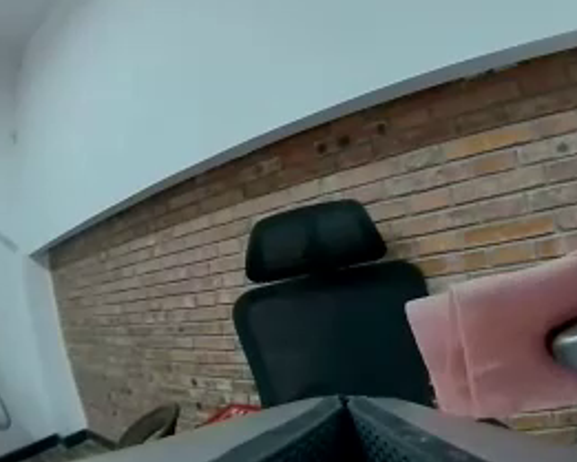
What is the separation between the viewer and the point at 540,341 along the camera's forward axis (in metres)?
0.159

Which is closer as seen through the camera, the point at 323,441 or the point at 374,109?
the point at 323,441

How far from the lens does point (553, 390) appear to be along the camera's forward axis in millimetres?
156

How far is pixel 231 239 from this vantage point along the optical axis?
1.266 metres

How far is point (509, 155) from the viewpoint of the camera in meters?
0.705

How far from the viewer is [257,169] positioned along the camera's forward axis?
1174 millimetres

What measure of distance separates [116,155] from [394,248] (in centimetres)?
130.1

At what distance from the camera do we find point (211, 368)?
54.45 inches

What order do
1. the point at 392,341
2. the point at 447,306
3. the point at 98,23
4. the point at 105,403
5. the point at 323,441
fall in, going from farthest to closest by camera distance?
the point at 105,403
the point at 98,23
the point at 392,341
the point at 447,306
the point at 323,441

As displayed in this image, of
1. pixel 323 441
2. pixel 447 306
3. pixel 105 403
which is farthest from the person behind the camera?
pixel 105 403

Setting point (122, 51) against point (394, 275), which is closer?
point (394, 275)

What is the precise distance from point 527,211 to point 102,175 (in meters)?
1.741

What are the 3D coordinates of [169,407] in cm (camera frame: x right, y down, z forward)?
(-43.0, 61.3, 106.9)

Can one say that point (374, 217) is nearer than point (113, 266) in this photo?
Yes

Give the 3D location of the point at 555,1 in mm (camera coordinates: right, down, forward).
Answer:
(559, -511, 492)

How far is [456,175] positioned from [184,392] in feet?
4.970

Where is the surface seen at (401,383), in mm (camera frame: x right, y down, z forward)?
(279, 392, 765)

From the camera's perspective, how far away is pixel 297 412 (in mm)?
98

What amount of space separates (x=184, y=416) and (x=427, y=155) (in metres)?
1.623

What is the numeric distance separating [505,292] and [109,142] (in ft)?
5.660

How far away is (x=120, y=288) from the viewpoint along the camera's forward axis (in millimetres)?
1788

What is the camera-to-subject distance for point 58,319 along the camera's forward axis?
2.465 meters

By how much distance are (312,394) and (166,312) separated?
96.2 centimetres
